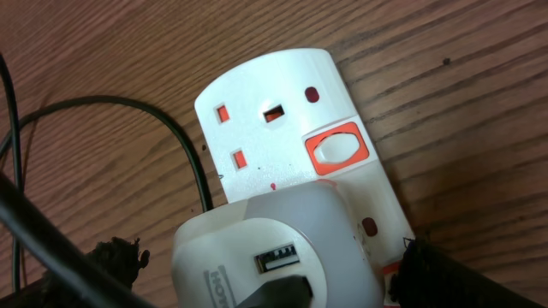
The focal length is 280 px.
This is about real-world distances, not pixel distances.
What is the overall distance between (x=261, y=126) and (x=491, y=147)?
9.2cm

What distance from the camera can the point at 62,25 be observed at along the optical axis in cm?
20.8

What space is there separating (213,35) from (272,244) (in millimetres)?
127

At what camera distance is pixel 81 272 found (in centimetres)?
4.5

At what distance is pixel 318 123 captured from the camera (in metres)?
0.109

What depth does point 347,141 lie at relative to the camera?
0.107m

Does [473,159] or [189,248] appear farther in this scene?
[473,159]

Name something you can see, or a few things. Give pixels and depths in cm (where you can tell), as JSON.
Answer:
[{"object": "white USB adapter", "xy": [282, 249], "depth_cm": 7.7}, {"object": "red-framed switch", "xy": [336, 149], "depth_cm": 10.7}, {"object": "black cable", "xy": [193, 162]}, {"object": "socket", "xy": [274, 128], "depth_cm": 11.4}]

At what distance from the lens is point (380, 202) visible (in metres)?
0.103

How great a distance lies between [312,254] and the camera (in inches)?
2.88

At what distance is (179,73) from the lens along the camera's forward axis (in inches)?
6.54

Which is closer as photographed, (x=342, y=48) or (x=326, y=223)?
(x=326, y=223)

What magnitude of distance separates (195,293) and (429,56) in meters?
0.129

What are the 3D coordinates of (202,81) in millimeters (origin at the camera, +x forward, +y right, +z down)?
(160, -40, -41)

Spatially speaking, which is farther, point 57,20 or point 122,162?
point 57,20

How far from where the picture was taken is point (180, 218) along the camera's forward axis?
16.4 centimetres

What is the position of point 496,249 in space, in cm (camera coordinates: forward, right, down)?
(10.7, 8.8, 3.8)

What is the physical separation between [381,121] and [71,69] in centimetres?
21.8
